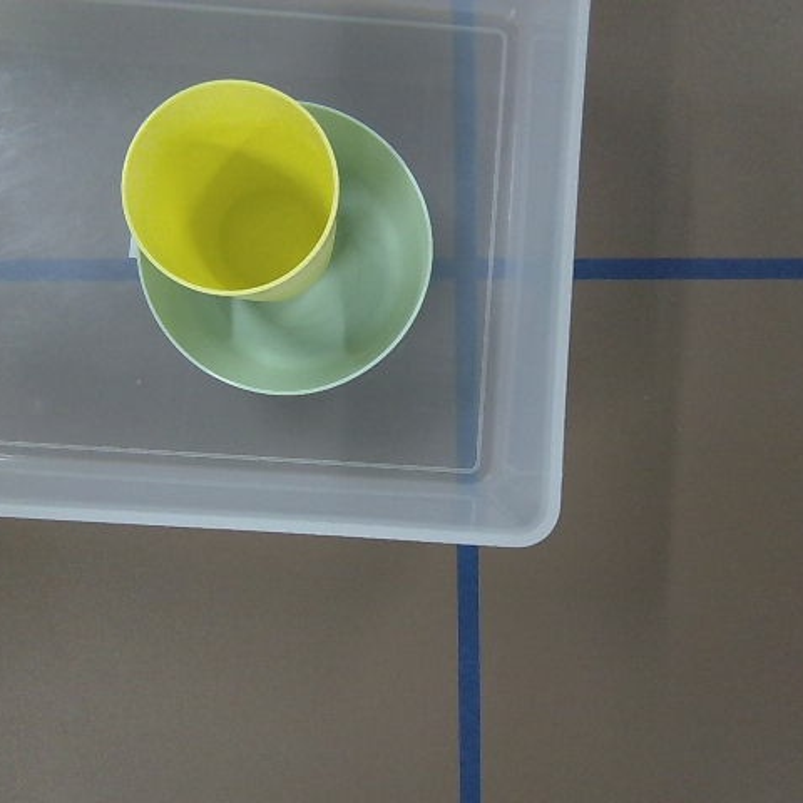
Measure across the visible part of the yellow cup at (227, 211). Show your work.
Physical span ≈ 8.7 cm
Edge pixels: (217, 294), (244, 81)
Span in the image = √((244 − 217)² + (294 − 81)²) = 215 px
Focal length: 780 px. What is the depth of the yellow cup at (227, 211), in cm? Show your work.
Distance from the camera = focal length × physical span ÷ span in the image = 780 × 8.7 ÷ 215 = 31.6 cm
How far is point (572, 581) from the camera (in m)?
0.368
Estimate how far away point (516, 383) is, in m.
0.336
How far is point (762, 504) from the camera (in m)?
0.371
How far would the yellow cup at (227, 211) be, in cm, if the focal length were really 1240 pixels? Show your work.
Distance from the camera = focal length × physical span ÷ span in the image = 1240 × 8.7 ÷ 215 = 50.2 cm
